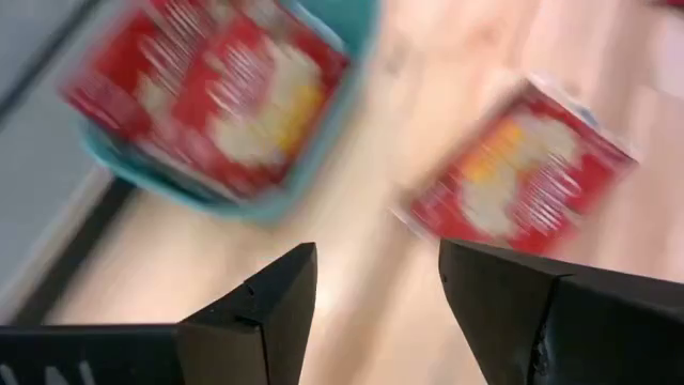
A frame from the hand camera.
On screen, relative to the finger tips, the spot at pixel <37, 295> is lower.
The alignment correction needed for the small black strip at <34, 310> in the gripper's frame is 234mm left and 106mm down.
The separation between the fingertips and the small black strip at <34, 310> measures 278mm.
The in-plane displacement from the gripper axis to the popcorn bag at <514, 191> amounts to 118mm right and 31mm down.
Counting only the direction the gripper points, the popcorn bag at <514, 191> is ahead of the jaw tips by 152mm.
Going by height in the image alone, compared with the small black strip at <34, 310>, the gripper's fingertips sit higher.
